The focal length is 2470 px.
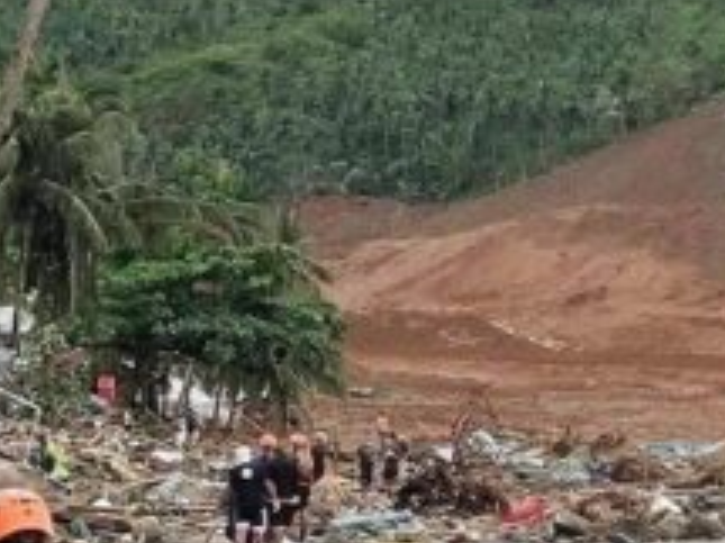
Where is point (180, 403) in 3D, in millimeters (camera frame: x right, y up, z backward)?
(-2779, -2009, -37720)

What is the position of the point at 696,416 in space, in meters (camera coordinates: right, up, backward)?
(6.54, -2.84, -48.39)

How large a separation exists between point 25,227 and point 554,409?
13.9 metres

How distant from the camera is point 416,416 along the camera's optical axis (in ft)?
151

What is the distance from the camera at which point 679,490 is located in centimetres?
3335

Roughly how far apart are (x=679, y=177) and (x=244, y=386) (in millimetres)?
41884

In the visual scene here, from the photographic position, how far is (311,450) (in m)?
26.0

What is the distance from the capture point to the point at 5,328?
4649cm

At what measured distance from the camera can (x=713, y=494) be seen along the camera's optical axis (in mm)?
32634

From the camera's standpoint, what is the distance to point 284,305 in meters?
37.1

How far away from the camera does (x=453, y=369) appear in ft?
190

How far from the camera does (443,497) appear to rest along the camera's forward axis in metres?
29.4

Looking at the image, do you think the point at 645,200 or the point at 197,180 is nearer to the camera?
the point at 197,180

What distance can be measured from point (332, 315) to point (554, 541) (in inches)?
498

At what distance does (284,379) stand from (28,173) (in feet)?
17.9

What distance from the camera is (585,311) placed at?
2640 inches

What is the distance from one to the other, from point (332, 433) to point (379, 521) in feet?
47.8

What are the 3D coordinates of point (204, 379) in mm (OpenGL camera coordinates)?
(-2385, -1625, -37196)

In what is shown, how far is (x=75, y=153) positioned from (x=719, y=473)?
37.3 feet
